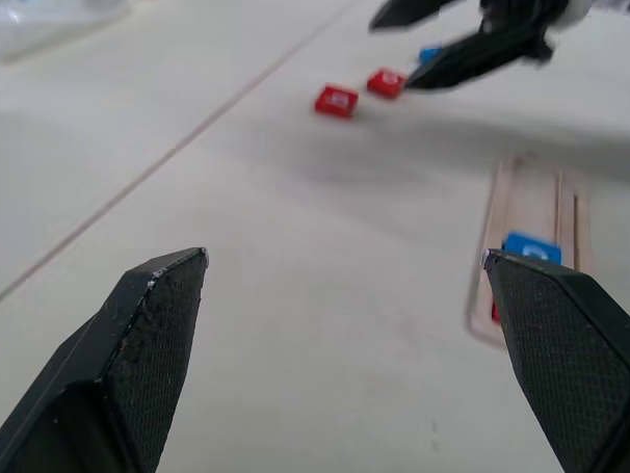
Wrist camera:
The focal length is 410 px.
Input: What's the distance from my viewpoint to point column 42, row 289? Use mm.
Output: 209 millimeters
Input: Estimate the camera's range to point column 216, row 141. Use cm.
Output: 30.2 centimeters
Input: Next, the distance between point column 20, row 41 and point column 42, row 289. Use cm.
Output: 28.6 centimeters
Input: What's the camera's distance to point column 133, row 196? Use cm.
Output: 25.8 centimeters
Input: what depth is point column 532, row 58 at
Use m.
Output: 0.242 meters
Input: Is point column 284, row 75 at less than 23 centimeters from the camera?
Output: no
